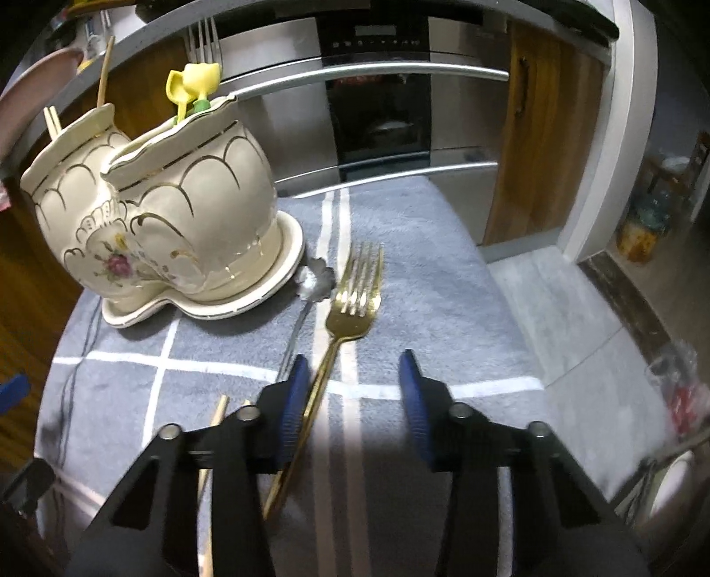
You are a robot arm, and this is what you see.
depth reading for the fork near (x=351, y=306): 15.7 centimeters
estimated 3D distance, the fork near (x=351, y=306) to the steel oven near (x=377, y=111): 41.1 centimeters
the point at (x=416, y=403) vs the steel oven near (x=377, y=111) farther: the steel oven near (x=377, y=111)
depth reading for the point at (x=455, y=154): 50.3 centimeters
greater camera distance (the point at (x=339, y=286), the point at (x=236, y=447)): the point at (x=339, y=286)
closest to lens, the point at (x=428, y=445) or the point at (x=377, y=295): the point at (x=428, y=445)
the point at (x=428, y=445)–the point at (x=455, y=154) distance: 58.5 centimeters
